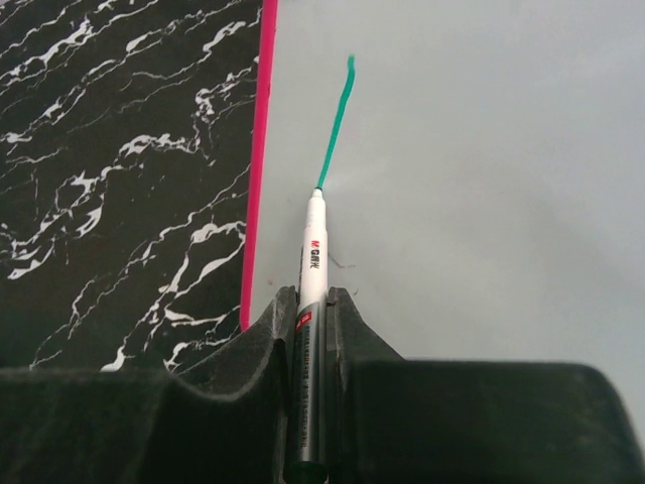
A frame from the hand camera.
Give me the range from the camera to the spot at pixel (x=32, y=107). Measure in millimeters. About 388 mm
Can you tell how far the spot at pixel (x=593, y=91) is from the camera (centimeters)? About 14.7 cm
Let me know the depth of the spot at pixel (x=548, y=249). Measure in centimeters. About 18.2 cm
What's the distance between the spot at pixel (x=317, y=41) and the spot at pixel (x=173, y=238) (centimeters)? About 20.8 cm
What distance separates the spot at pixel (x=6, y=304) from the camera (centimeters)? About 30.7 cm
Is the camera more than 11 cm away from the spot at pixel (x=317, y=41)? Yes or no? Yes
